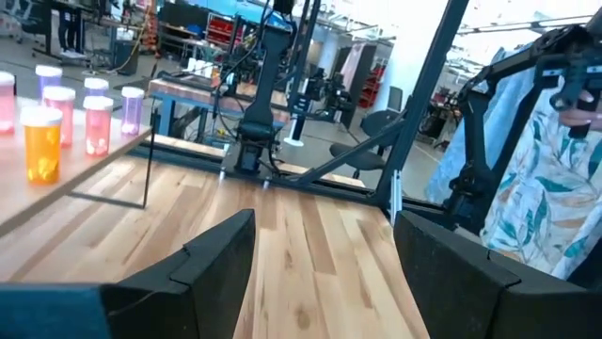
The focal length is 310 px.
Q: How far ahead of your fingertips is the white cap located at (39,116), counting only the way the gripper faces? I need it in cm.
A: 15 cm
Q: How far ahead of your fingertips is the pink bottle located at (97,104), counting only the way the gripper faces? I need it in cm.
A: 24 cm
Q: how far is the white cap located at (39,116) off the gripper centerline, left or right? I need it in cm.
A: 23 cm to the left
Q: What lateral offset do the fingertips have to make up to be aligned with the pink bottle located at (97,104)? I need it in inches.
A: 9 in to the left
